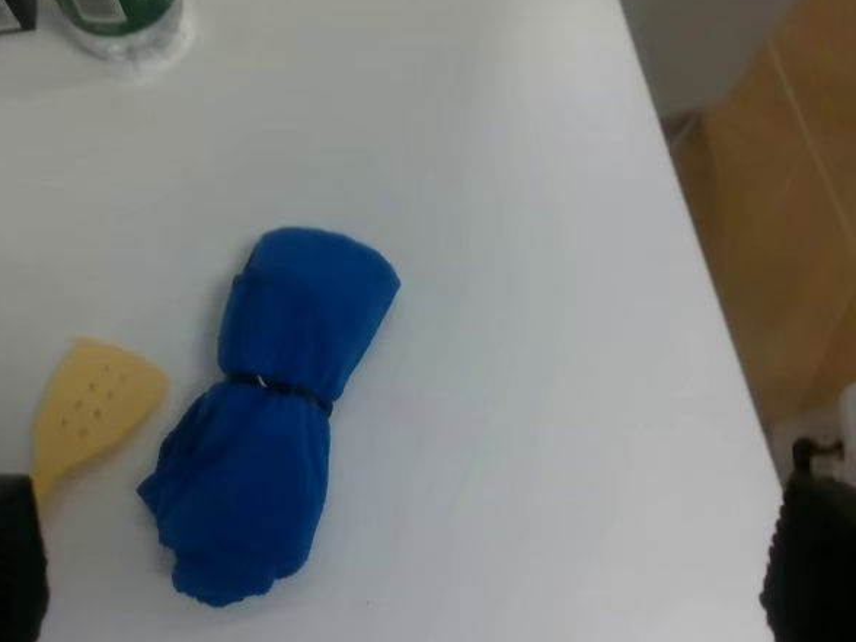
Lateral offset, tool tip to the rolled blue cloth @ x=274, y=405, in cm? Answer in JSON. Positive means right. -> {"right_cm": -5.1}
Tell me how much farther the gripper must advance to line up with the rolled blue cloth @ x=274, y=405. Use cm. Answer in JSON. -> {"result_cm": 22.9}
